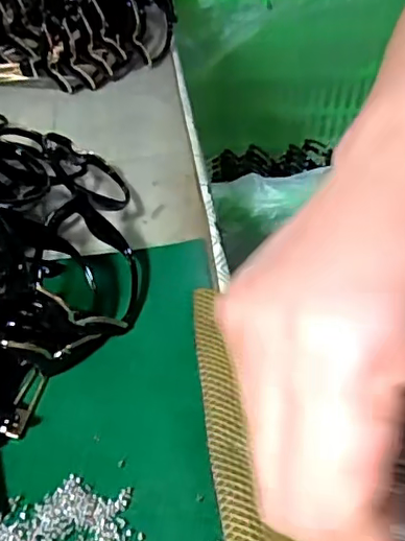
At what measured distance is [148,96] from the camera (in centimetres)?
45.9

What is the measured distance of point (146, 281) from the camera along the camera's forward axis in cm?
32.4

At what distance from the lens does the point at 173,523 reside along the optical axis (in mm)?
231

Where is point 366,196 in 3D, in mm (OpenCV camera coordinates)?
(43, -19, 163)

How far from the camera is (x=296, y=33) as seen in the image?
845mm

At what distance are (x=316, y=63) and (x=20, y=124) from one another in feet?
1.906

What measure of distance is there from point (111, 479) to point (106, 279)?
0.116m

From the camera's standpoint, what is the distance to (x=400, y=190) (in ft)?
0.526

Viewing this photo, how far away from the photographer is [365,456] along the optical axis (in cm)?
13.0

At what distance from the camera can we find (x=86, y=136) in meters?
0.420

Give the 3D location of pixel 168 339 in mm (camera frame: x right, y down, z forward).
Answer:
(-17, 34, 295)

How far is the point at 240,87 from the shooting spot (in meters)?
0.907

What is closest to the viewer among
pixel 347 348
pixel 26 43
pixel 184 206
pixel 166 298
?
pixel 347 348

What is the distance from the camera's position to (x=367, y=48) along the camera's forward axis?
34.68 inches

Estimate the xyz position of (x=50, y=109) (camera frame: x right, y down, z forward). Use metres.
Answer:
(-0.110, -0.116, 0.443)

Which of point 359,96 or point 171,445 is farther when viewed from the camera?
point 359,96

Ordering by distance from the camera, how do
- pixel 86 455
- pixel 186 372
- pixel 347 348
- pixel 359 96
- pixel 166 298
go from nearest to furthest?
pixel 347 348
pixel 86 455
pixel 186 372
pixel 166 298
pixel 359 96

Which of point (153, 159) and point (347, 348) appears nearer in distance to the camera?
point (347, 348)

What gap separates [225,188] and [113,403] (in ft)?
0.786

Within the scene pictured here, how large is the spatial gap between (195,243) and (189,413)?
109mm

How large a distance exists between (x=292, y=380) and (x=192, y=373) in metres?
0.149

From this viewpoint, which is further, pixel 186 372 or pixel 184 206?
pixel 184 206
